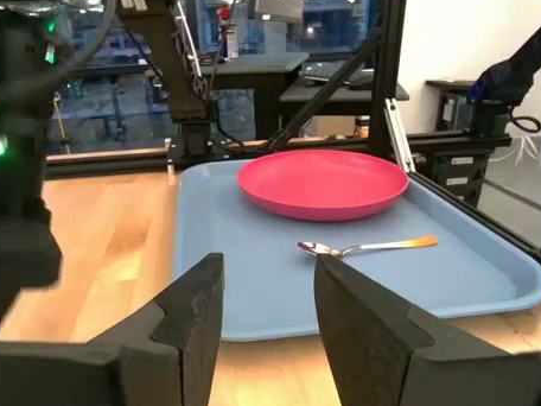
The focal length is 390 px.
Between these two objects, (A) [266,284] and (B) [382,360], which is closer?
(B) [382,360]

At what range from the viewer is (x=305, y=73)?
130.6cm

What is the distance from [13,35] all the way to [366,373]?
213 millimetres

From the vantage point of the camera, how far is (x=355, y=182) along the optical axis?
0.624 meters

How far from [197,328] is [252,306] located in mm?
298

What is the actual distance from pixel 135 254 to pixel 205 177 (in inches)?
9.93

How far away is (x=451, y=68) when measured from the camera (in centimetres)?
278.8

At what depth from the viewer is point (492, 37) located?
273.2 centimetres

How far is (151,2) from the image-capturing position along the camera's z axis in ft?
1.445

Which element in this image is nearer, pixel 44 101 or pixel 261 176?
pixel 44 101

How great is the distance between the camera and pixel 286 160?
0.667 m

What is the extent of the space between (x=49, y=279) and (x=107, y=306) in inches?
7.75

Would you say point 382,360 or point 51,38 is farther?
point 51,38

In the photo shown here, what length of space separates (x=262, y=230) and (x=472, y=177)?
1.773 ft

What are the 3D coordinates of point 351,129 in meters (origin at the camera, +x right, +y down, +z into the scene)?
(0.210, -0.192, 1.034)

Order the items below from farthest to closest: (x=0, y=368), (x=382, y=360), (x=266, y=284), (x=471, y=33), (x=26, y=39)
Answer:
(x=471, y=33) → (x=266, y=284) → (x=26, y=39) → (x=382, y=360) → (x=0, y=368)

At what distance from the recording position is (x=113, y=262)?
0.428 metres

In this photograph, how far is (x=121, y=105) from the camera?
3350mm

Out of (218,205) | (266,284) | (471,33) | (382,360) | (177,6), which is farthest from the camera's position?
(471,33)

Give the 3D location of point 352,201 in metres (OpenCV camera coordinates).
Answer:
(0.116, -0.002, 0.567)

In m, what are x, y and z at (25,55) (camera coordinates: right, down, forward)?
(-0.128, -0.077, 0.188)

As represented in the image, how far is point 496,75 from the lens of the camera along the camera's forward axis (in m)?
0.763

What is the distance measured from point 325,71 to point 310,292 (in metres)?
1.100
